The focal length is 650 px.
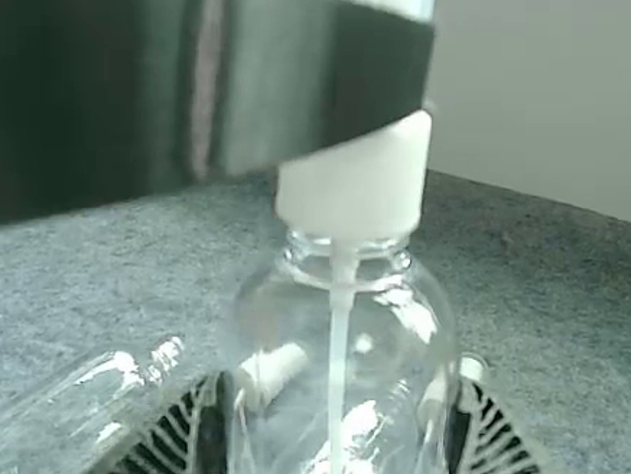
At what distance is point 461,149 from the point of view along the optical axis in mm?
474

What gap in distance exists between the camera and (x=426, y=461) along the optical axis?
119 mm

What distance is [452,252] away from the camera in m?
0.393

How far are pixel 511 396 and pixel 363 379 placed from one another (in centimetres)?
20.3

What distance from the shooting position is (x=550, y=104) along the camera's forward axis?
0.432 m

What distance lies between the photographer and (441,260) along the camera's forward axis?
0.385 m

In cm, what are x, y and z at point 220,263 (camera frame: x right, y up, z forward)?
(-5.4, -1.5, 37.1)

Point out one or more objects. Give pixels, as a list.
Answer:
- upright clear bottle (340,354)
- spare clear bottle (45,455)

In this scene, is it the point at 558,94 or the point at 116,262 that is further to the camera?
the point at 558,94

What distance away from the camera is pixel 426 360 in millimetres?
115

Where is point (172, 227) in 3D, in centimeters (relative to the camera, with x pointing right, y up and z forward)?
(-8.8, 0.6, 40.2)

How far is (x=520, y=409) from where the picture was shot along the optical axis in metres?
0.286

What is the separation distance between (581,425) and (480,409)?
7.70 inches

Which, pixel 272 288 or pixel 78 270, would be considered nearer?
pixel 272 288

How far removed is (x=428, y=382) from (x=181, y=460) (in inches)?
1.75

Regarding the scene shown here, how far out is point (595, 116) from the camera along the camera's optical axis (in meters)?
0.421

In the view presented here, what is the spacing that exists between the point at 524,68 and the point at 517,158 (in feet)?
0.200

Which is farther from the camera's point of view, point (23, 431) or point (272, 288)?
point (23, 431)
